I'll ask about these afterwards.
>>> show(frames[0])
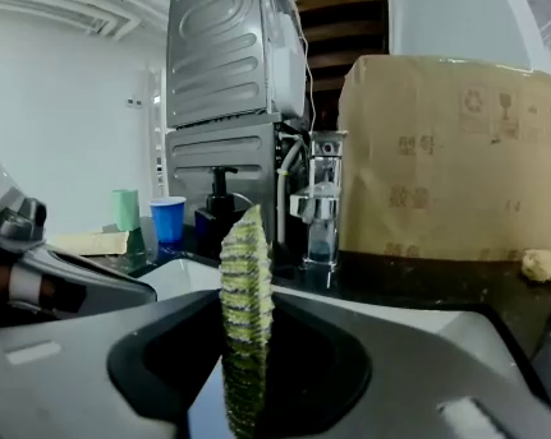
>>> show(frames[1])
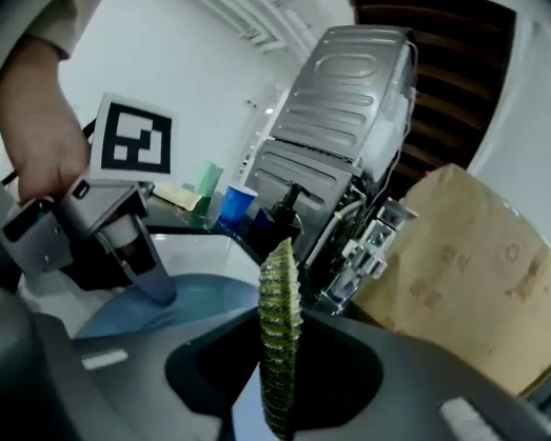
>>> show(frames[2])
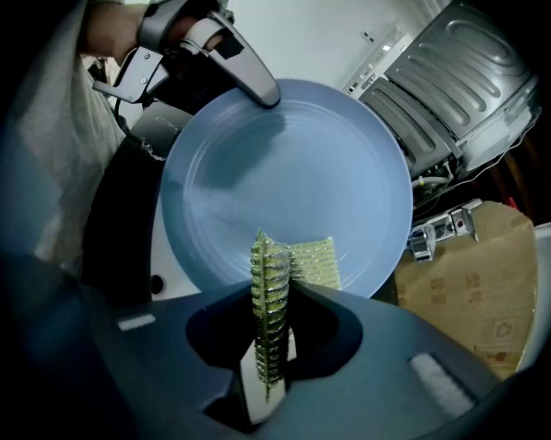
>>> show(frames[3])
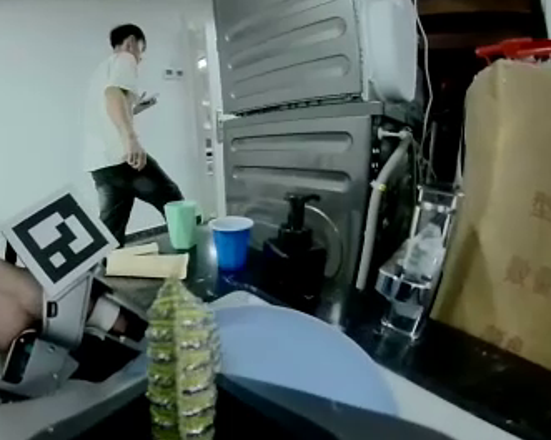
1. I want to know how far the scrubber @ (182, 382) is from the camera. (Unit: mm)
64 mm
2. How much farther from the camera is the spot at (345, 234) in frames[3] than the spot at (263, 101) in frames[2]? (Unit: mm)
540 mm
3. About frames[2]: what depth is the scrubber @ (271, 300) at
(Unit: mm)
59 mm
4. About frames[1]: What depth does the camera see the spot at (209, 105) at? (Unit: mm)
1662 mm
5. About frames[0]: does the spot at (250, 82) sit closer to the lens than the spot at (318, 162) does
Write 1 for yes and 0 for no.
0
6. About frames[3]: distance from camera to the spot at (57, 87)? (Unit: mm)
1364 mm
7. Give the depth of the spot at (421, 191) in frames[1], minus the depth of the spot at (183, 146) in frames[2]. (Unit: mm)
156 mm
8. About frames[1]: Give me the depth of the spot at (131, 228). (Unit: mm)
97 mm
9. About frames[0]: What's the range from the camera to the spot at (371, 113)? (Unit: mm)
238 mm
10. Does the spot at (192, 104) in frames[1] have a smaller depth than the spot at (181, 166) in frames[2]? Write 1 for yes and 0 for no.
0
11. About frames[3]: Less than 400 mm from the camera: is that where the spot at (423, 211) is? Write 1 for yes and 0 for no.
1
